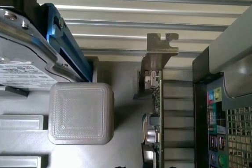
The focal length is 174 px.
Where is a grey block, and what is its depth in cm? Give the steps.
Position in the image: (80, 114)
Endpoints: (49, 113), (114, 113)
Size in the image = 114 - 49 = 65 px
Real size ≈ 2.9 cm
Distance = focal length × real size / size in the image = 174 × 2.9 / 65 = 7.8 cm
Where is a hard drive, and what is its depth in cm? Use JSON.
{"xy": [19, 65], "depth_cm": 11.9}
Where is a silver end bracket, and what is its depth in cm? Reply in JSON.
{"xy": [162, 45], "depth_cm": 10.3}
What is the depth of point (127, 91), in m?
0.222
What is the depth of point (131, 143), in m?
0.215
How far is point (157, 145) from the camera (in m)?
0.141
